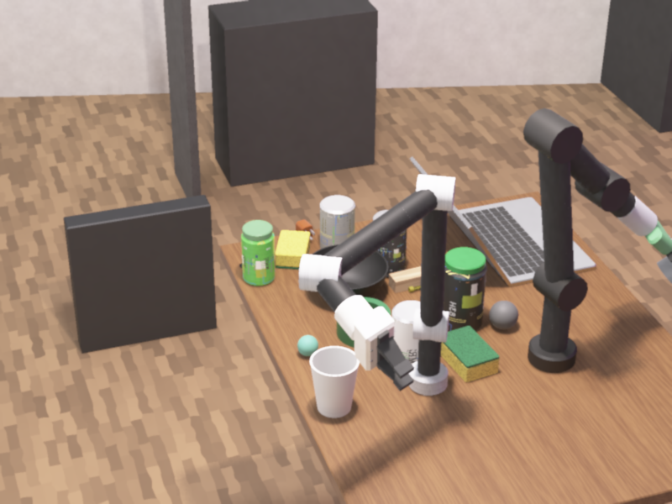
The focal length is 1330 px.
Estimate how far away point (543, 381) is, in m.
2.474
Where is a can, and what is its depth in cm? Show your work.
Location: (336, 220)
Edge pixels: (320, 222), (354, 222)
Span in the image = 354 - 320 = 34 px
Actual span ≈ 7.0 cm
Distance from the camera = focal length * actual span / span in the image = 1330 * 7.0 / 34 = 273.8 cm
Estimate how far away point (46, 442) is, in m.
3.728
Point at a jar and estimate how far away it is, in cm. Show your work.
Location: (464, 287)
Edge pixels: (463, 326), (466, 248)
Span in the image = sqrt((466 - 463)^2 + (326 - 248)^2) = 78 px
Actual span ≈ 15.3 cm
Distance from the camera = focal length * actual span / span in the image = 1330 * 15.3 / 78 = 260.9 cm
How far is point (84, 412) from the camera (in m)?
3.841
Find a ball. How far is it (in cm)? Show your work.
Location: (503, 315)
Edge pixels: (490, 315), (517, 315)
Span in the image = 517 - 490 = 27 px
Actual span ≈ 5.3 cm
Distance from the camera = focal length * actual span / span in the image = 1330 * 5.3 / 27 = 261.1 cm
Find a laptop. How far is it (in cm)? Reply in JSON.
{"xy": [510, 237], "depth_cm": 287.6}
